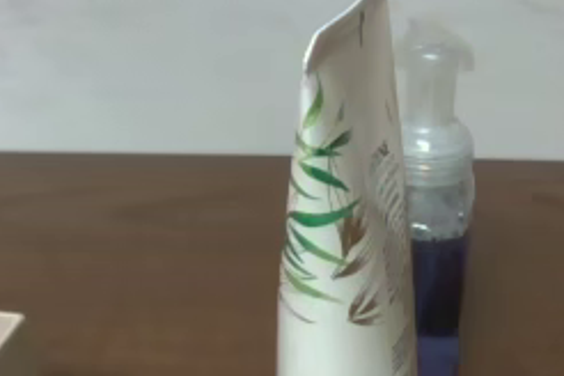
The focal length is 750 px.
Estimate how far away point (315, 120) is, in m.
0.169
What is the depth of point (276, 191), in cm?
55.3
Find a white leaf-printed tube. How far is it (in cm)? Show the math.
Location: (347, 317)
Endpoints: (280, 301), (411, 301)
Size in pixels = 411 − 280 = 131 px
Actual size ≈ 3.7 cm
Depth = focal length × actual size ÷ size in pixels = 750 × 3.7 ÷ 131 = 21.2 cm
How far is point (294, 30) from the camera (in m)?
0.557
